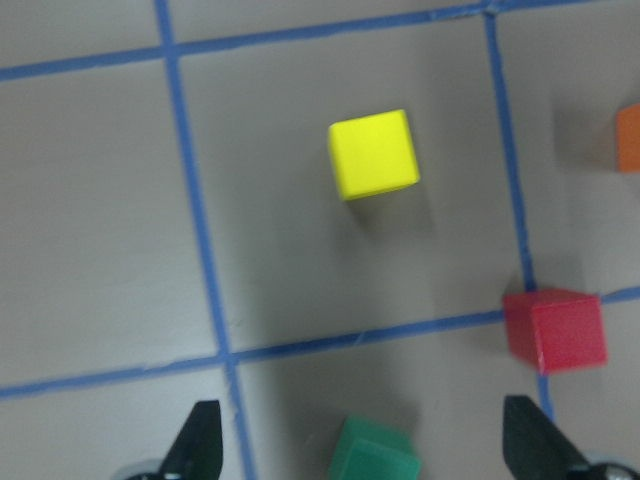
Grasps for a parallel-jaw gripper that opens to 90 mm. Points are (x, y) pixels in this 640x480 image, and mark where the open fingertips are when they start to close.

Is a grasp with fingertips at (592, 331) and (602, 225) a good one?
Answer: No

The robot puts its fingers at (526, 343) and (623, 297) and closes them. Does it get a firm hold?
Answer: No

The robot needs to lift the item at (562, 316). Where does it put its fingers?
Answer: [[538, 272], [553, 378]]

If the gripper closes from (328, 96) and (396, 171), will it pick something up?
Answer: No

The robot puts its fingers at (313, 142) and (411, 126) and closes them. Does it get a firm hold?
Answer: Yes

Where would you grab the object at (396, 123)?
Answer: [[320, 171], [416, 148]]

